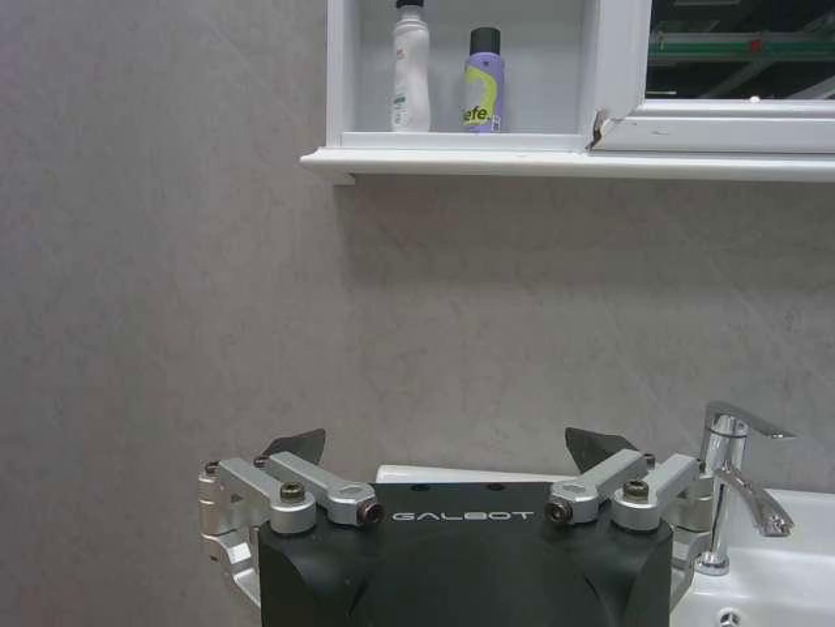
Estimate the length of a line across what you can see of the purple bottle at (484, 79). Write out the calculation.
Physical size ~ 4.2 cm
Endpoints: (464, 79), (503, 80)
Size in the image = sqrt((503 - 464)**2 + (80 - 79)**2) = 39 px
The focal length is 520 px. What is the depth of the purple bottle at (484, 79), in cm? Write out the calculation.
Distance from the camera = focal length * physical size / size in the image = 520 * 4.2 / 39 = 56.0 cm
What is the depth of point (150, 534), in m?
0.722
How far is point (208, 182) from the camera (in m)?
0.652
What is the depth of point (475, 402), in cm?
65.0
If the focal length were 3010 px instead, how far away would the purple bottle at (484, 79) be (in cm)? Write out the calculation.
Distance from the camera = focal length * physical size / size in the image = 3010 * 4.2 / 39 = 324.2 cm
